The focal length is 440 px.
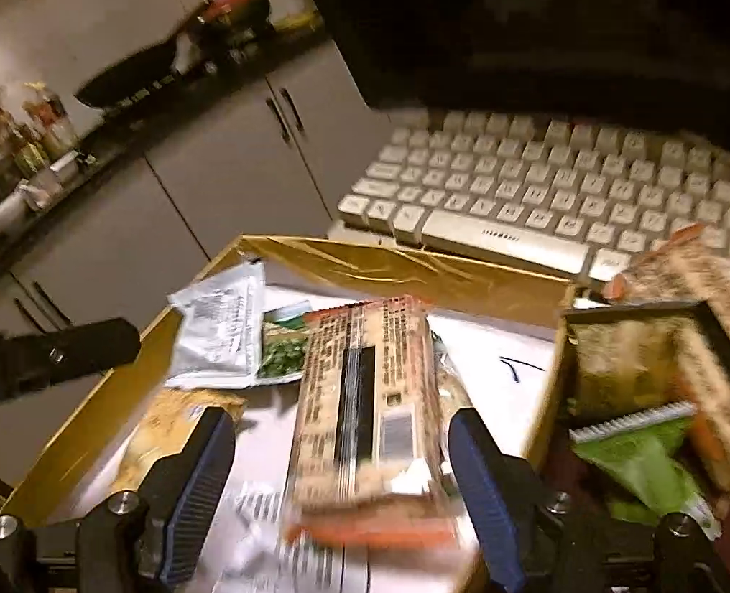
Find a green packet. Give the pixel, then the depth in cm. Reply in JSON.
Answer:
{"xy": [286, 357], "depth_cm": 22.5}

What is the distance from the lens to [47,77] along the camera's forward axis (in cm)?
91.3

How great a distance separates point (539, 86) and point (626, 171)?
85 mm

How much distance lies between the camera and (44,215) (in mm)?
689

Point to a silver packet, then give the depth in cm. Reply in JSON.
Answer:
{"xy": [221, 329], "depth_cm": 24.6}

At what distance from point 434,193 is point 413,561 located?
21.4 cm

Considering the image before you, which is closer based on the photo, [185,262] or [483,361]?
[483,361]

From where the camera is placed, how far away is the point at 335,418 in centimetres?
17.3

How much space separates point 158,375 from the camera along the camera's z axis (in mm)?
261

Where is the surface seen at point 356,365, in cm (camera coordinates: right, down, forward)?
(-0.3, 3.0, 19.1)

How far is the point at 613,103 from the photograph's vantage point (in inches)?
9.24

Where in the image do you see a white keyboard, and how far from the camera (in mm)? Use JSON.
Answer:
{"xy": [548, 189], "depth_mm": 246}

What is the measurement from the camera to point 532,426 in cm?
14.2

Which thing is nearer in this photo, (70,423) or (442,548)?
(442,548)

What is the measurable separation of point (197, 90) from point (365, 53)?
0.77 metres

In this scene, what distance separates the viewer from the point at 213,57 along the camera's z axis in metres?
1.04

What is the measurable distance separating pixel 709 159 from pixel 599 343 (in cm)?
16.4

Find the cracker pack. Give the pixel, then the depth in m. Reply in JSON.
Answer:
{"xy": [368, 411], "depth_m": 0.170}

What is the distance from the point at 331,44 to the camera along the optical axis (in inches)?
42.74

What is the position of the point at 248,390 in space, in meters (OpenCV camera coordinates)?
(-0.066, 0.054, 0.242)

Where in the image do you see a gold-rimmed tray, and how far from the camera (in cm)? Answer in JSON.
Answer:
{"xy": [404, 264], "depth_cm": 23.4}

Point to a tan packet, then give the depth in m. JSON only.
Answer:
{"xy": [167, 426], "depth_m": 0.210}

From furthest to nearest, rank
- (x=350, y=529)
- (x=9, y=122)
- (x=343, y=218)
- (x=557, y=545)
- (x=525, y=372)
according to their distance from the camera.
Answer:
(x=9, y=122)
(x=343, y=218)
(x=525, y=372)
(x=350, y=529)
(x=557, y=545)
